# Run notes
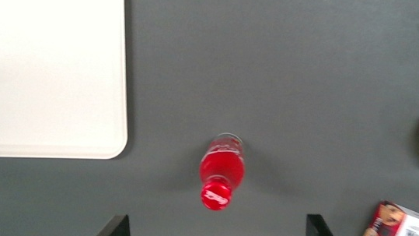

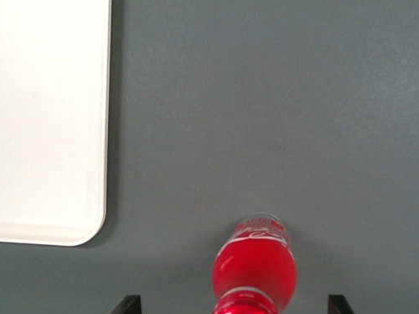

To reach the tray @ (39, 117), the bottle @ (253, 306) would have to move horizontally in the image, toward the left.
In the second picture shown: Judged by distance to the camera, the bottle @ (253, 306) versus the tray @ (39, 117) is closer.
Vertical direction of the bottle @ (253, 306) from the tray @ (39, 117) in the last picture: down
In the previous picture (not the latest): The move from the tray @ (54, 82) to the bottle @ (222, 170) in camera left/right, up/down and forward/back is 9.9 inches right, 4.2 inches down and 4.9 inches back.
